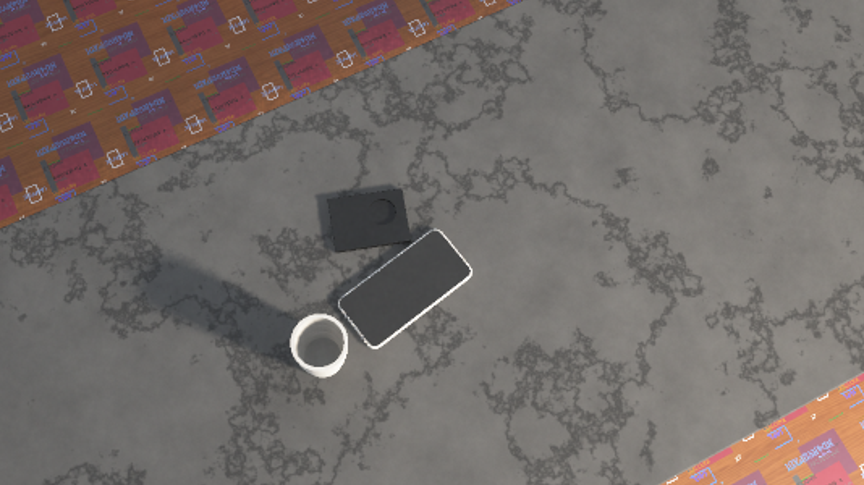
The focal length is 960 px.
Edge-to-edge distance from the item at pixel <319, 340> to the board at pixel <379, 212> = 96 mm
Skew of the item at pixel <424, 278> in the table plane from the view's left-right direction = 39°
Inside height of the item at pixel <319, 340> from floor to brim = 84 mm
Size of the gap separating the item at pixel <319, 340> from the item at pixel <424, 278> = 23 mm
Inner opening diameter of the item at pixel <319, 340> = 52 mm
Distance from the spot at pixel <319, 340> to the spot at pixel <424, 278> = 139 mm
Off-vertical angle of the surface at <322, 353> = 90°
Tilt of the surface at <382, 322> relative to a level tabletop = 0°
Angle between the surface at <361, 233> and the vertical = 90°
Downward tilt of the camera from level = 74°
